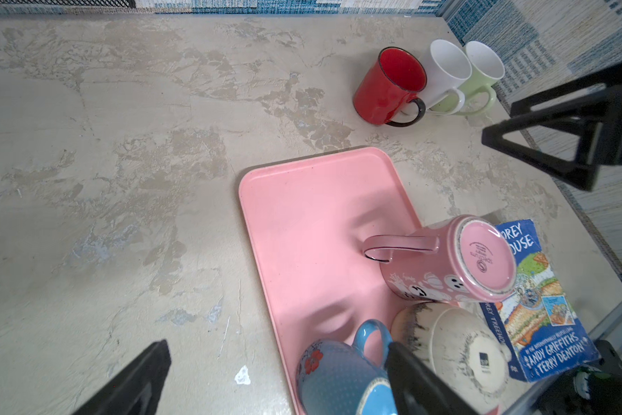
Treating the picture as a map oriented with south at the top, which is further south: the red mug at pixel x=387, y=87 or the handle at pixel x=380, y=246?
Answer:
the red mug
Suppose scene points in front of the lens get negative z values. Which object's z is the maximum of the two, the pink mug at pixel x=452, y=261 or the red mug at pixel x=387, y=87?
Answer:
the pink mug
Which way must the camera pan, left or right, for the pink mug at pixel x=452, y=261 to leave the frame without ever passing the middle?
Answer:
left
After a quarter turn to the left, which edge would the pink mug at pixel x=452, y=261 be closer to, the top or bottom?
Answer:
top
